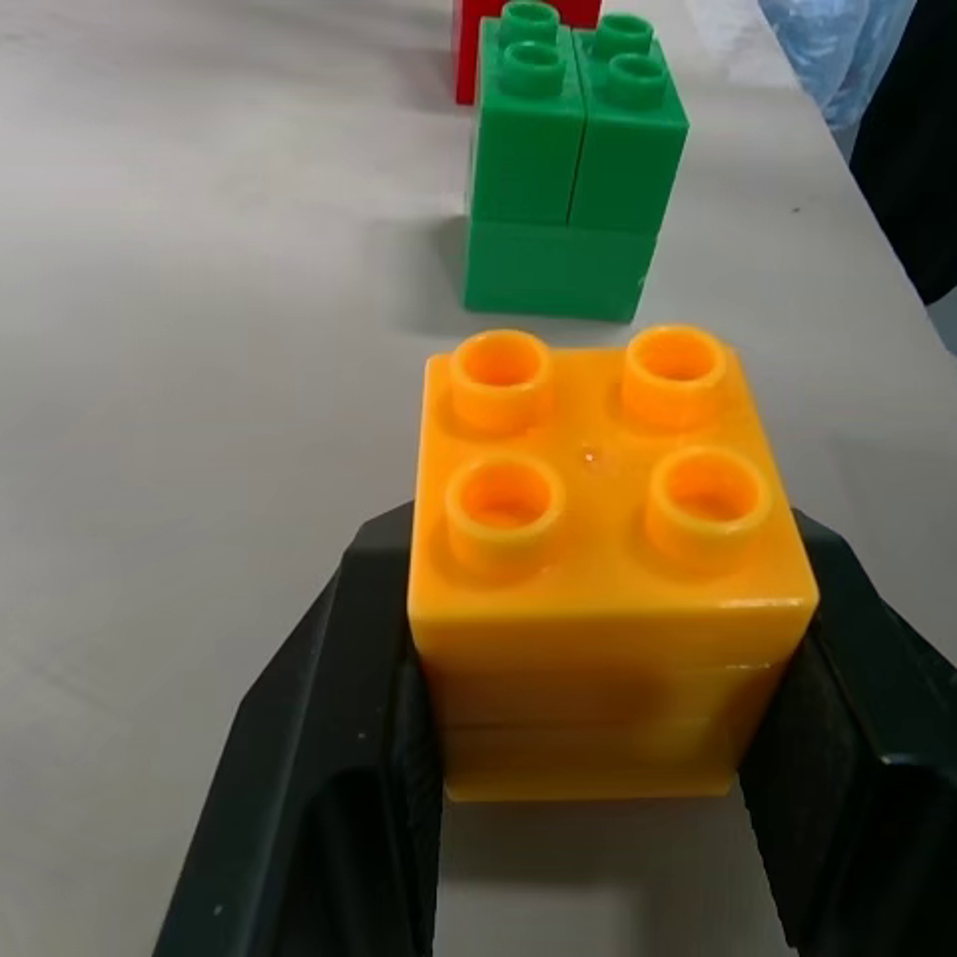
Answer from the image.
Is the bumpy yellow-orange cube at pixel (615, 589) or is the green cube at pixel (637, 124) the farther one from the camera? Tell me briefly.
The green cube is more distant.
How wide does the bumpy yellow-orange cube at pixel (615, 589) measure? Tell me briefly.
I'd say 3.3 cm.
